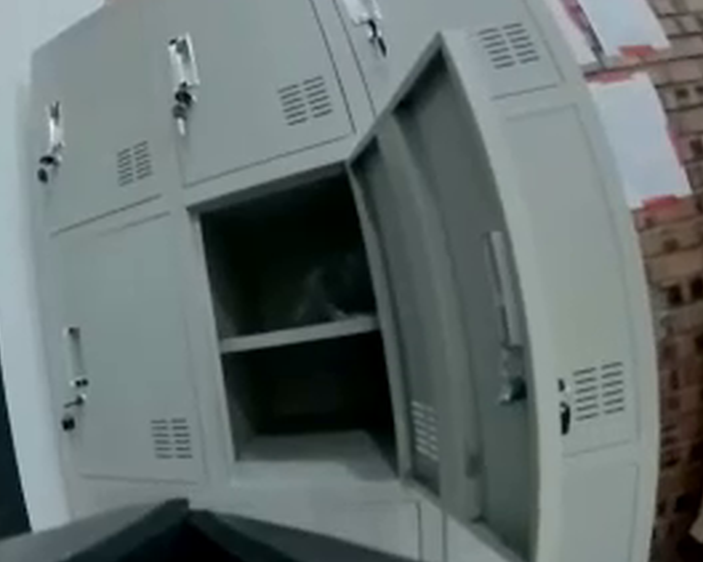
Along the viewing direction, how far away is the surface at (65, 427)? 51.5 cm
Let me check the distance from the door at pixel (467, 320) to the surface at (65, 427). 60.8 cm
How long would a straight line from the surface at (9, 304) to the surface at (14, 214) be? 18.4 cm
